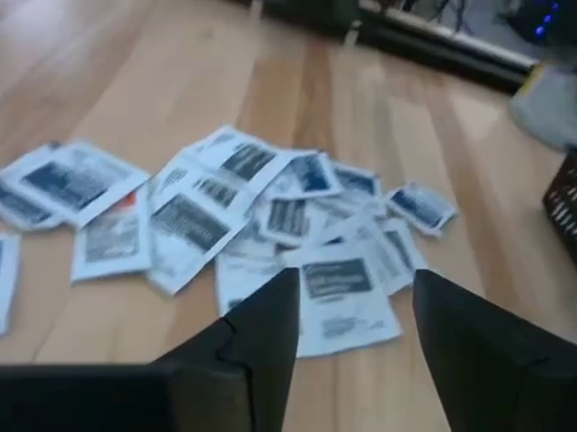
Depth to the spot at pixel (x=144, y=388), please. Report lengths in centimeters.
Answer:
Around 3.6 centimeters
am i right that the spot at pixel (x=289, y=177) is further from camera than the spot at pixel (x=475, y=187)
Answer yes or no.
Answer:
No
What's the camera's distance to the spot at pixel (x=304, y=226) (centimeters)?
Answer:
Around 22.9 centimeters
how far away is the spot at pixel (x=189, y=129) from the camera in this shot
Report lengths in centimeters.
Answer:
Around 26.9 centimeters
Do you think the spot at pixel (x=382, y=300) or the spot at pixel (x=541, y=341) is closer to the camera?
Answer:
The spot at pixel (x=541, y=341)
